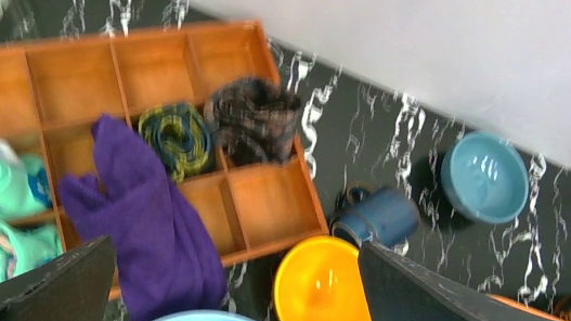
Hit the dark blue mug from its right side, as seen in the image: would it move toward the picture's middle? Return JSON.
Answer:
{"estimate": "yes"}
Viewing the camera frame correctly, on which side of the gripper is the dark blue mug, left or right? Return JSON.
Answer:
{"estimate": "right"}
